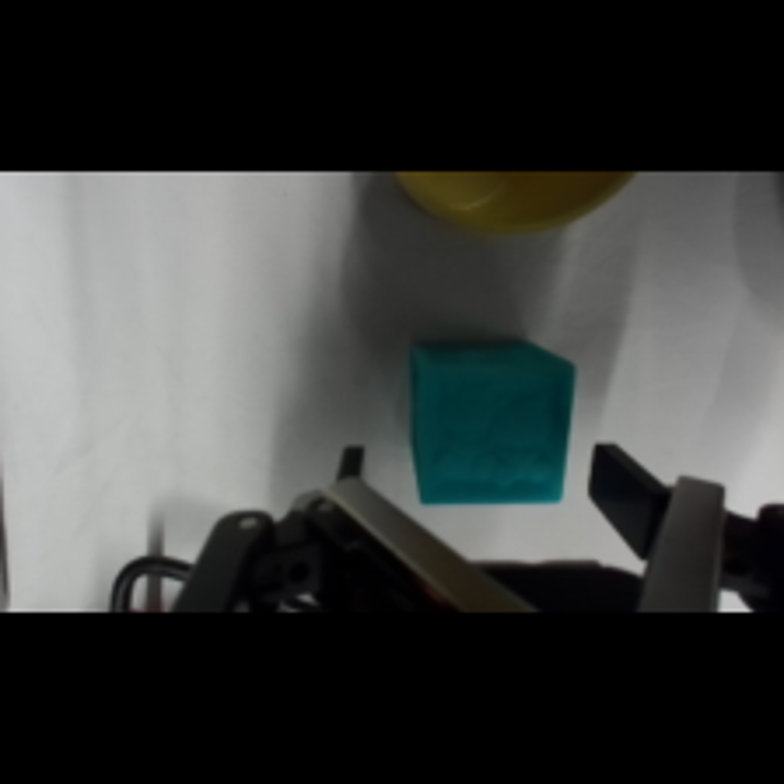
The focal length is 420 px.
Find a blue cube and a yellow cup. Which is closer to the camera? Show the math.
Blue cube: pixel (491, 421), depth: about 15.7 cm
Yellow cup: pixel (495, 201), depth: about 17.9 cm
Compare the depths: 15.7 < 17.9
Closer: blue cube
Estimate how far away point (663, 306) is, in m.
0.197
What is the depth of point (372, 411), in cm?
20.7
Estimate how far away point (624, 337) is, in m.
0.201
